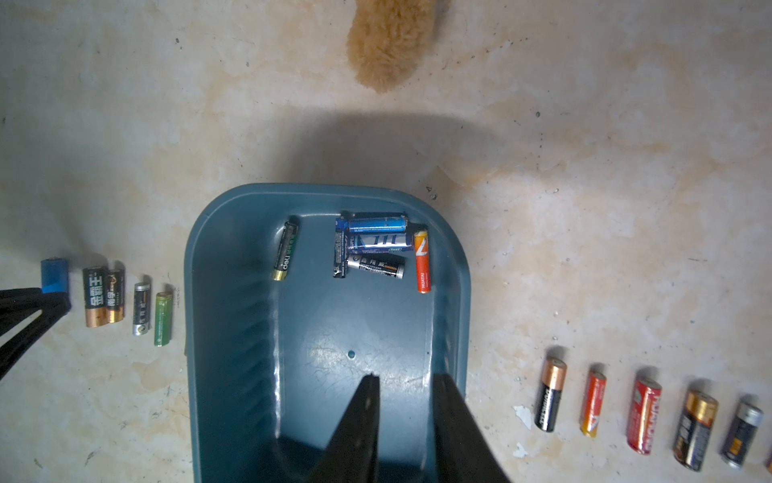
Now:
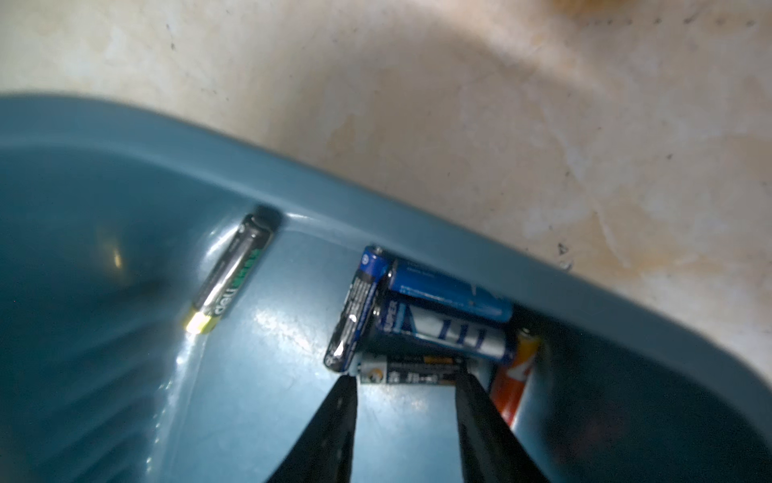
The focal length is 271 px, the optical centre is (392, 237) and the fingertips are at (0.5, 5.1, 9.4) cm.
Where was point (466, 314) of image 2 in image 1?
[385, 231]
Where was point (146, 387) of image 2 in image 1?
[264, 314]
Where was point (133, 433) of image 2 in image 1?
[262, 339]
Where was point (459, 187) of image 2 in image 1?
[371, 176]
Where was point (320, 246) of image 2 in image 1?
[318, 225]
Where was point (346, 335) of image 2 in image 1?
[338, 259]
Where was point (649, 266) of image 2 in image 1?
[475, 181]
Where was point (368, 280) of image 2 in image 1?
[340, 231]
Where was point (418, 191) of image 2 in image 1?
[353, 185]
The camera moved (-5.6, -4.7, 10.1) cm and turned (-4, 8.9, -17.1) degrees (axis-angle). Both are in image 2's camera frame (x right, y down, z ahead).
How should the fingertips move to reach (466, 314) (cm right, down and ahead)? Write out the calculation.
Same point in image 1: (385, 231)
Lens distortion: small
Without the rotation = (385, 231) rotated by (4, -8.9, 17.1) degrees = (348, 204)
Disparity in x = 348 - 466 = -118 px
Pixels from centre = 348 - 392 = -44 px
Depth = (focal length * move right - pixels from centre * move ahead) / disparity = (271 * (-5.6) - (-44) * 10.1) / (-118) = (-1517.6 - (-444.4)) / (-118) = -1073.2 / (-118) = 9.1 cm
Right of the camera ≈ 2.5 cm
Down from the camera ≈ 2.4 cm
Offset = (right, down, depth) - fingertips = (2.5, 2.4, 9.1) - (0.5, 5.1, 9.4) = (2.0, -2.7, -0.3) cm
Between the fingers? no
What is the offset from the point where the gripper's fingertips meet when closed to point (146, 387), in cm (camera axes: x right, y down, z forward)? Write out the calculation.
Same point in image 1: (264, 314)
Lens distortion: small
Without the rotation = (264, 314) rotated by (4, -8.9, 17.1) degrees = (194, 250)
Disparity in y = 250 - 387 = -137 px
Pixels from centre = 250 - 237 = 13 px
Depth = (focal length * move down - pixels from centre * move ahead) / disparity = (271 * (-4.7) - 13 * 10.1) / (-137) = (-1273.7 - 131.3) / (-137) = -1405 / (-137) = 10.3 cm
Right of the camera ≈ -9.4 cm
Down from the camera ≈ 5.4 cm
Offset = (right, down, depth) - fingertips = (-9.4, 5.4, 10.3) - (0.5, 5.1, 9.4) = (-9.9, 0.3, 0.9) cm
Between the fingers? no
